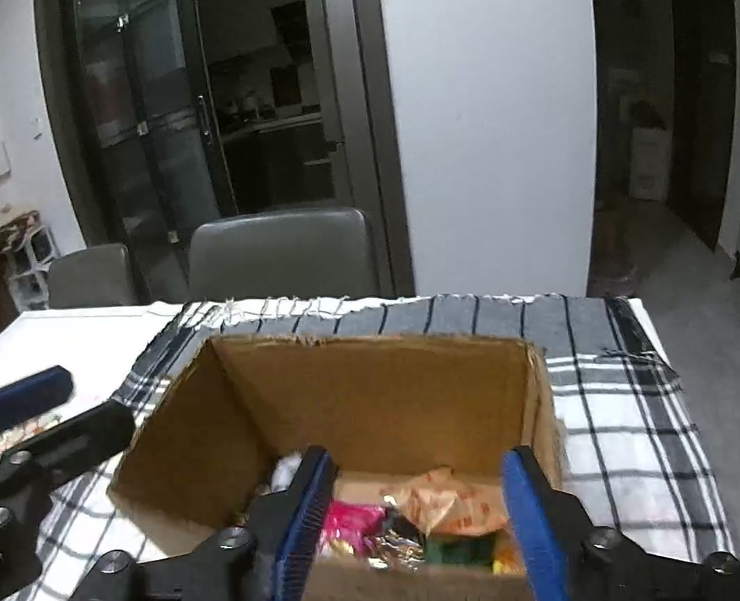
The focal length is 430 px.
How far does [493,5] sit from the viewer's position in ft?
3.086

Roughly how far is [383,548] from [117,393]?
44.6 cm

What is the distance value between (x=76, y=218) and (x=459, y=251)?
1747mm

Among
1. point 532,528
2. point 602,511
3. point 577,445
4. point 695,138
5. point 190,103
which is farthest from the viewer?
point 695,138

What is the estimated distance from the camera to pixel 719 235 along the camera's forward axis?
6.273 ft

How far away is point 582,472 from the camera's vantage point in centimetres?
30.6

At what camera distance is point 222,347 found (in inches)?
11.83

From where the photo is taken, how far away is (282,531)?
0.247 feet

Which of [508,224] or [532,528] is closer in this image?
[532,528]

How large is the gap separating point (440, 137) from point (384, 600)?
1.217 meters

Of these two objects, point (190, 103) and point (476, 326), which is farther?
point (190, 103)

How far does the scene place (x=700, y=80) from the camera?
74.44 inches

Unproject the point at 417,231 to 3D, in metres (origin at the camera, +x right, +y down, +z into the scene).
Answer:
(0.153, -0.225, 1.378)

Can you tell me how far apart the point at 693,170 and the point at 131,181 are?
3298 mm

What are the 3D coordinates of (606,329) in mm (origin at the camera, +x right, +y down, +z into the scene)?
(286, 31, 465)

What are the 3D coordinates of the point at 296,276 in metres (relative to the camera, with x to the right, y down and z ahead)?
(-0.120, -0.039, 0.690)

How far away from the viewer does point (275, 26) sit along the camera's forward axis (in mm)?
3000

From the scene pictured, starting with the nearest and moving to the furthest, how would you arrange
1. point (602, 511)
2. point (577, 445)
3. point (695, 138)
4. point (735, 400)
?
point (602, 511) → point (577, 445) → point (735, 400) → point (695, 138)

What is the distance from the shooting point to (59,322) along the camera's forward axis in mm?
799

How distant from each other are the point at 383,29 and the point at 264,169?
258.2cm

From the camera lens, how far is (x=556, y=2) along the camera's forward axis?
88.4 cm

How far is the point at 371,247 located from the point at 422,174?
70.4 centimetres

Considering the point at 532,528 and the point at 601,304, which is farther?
the point at 601,304
